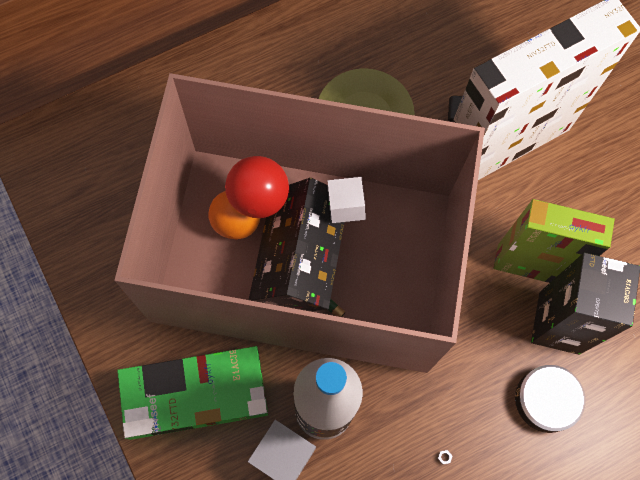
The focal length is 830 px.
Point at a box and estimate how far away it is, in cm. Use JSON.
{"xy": [299, 251], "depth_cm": 104.2}
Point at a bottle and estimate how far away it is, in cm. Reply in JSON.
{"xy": [326, 398], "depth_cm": 84.6}
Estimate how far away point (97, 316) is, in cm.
112.6
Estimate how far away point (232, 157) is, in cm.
119.5
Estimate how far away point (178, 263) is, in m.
1.147
